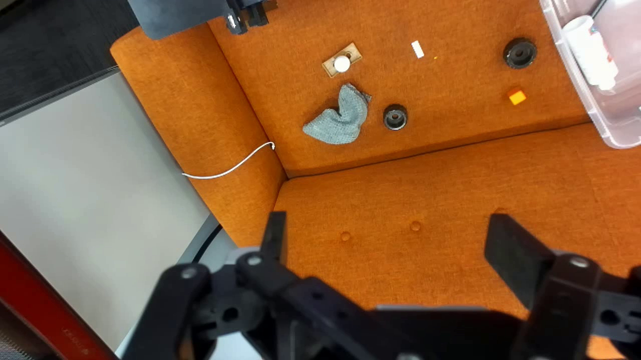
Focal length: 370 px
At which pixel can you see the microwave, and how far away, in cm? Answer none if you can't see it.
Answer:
none
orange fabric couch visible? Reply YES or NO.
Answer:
YES
